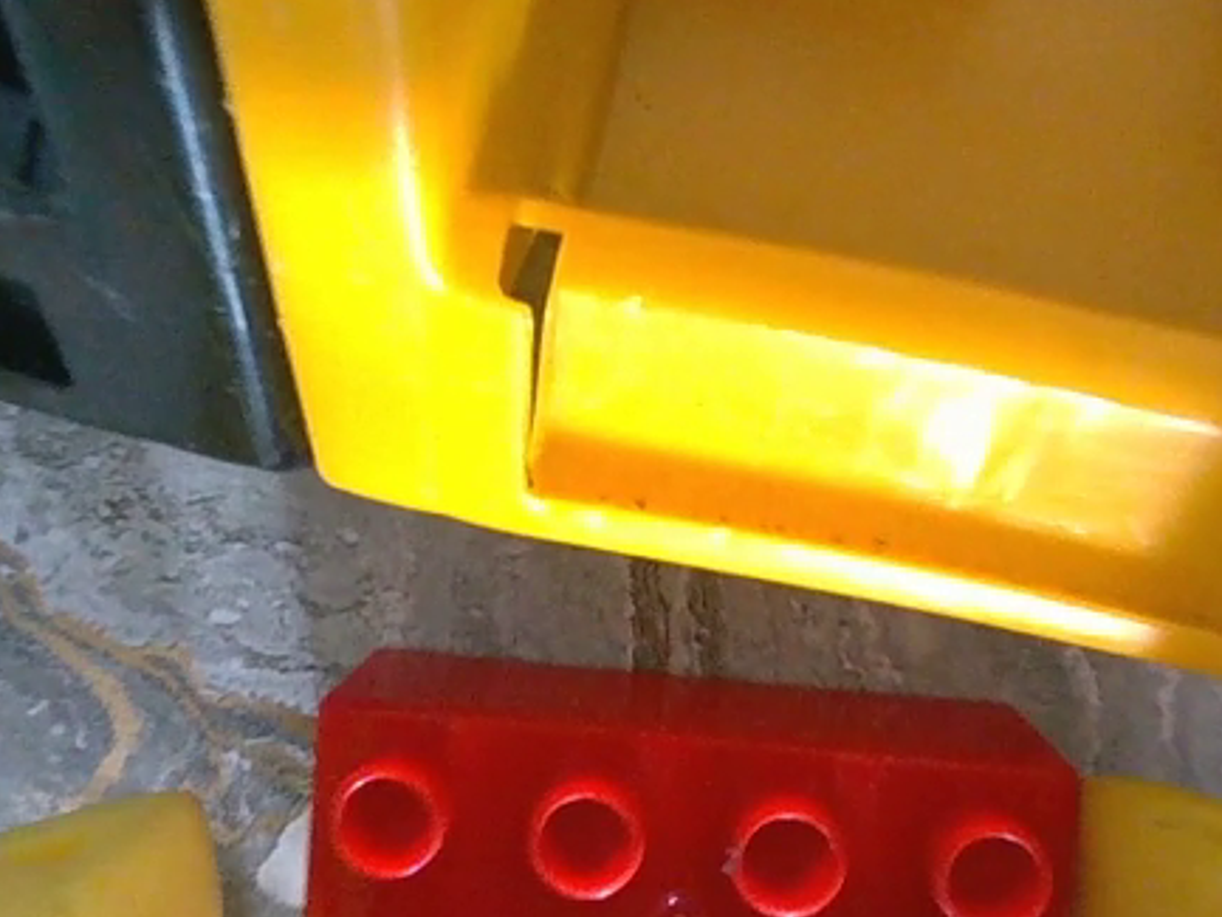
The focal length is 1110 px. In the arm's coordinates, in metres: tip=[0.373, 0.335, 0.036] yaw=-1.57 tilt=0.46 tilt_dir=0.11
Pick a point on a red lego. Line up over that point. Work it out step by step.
Red lego: pixel (684, 870)
Spot straight below the gripper: (640, 838)
Error right in the picture ~ 0.004 m
Error up in the picture ~ -0.001 m
Picture right, in the arm's axes = (cos(yaw), sin(yaw)) = (cos(-1.57), sin(-1.57)) = (0.001, -1.000)
Picture up, in the arm's axes = (-sin(yaw), cos(yaw)) = (1.000, 0.001)
Move = error right * picture right + error up * picture up = 0.004 * (0.001, -1.000) + (-0.001) * (1.000, 0.001) = (-0.001, -0.004) m
New position = tip + move = (0.373, 0.335) + (-0.001, -0.004) = (0.372, 0.331) m
Distance to move = sqrt((-0.001)**2 + (-0.004)**2) = 0.004 m
Lined up before the move (within 0.02 m)? 0.004 < 0.02, so yes
